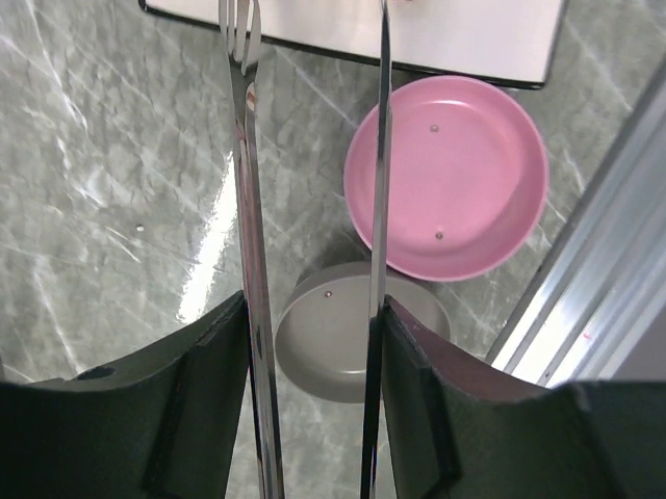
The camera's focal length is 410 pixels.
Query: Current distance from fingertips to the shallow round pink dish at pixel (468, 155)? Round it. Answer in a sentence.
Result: From the fingertips, the distance to the shallow round pink dish comes to 6 inches.
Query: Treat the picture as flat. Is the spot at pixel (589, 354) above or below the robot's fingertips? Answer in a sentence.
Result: The spot at pixel (589, 354) appears below the robot's fingertips in the picture.
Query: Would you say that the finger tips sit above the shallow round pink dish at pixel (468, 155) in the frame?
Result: No.
